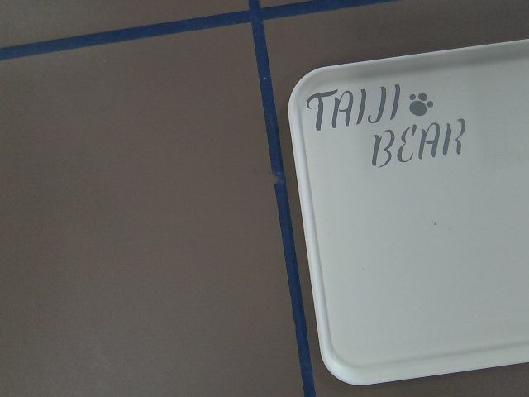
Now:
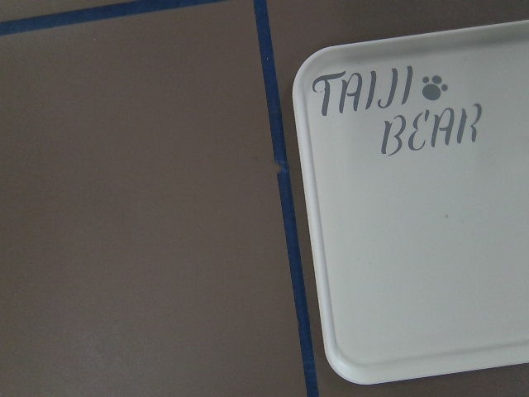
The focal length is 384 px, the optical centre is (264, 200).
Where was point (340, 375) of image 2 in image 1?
[336, 377]
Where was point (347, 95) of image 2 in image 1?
[339, 111]
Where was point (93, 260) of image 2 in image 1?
[101, 266]
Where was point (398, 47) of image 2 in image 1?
[386, 67]
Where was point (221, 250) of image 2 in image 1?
[222, 256]
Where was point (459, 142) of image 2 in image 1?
[444, 155]
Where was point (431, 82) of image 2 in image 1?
[417, 99]
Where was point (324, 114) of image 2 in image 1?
[318, 129]
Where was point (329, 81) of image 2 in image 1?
[322, 98]
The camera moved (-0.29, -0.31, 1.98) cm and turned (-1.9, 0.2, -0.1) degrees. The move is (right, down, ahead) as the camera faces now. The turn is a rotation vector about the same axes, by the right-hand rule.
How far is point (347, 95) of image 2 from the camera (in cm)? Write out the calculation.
Match in image 1: (339, 111)
Lens distortion: small
Corrected for the turn = (339, 111) rotated by (1.9, -0.2, 0.1) degrees = (338, 98)
Parallax in x = 338 - 347 = -9 px, too small to triangulate
Depth ≈ 30.1 cm
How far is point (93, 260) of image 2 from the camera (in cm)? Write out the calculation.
Match in image 1: (101, 266)
Lens distortion: small
Corrected for the turn = (101, 266) rotated by (1.9, -0.2, 0.1) degrees = (100, 253)
Parallax in x = 100 - 93 = 7 px, too small to triangulate
Depth ≈ 31.6 cm
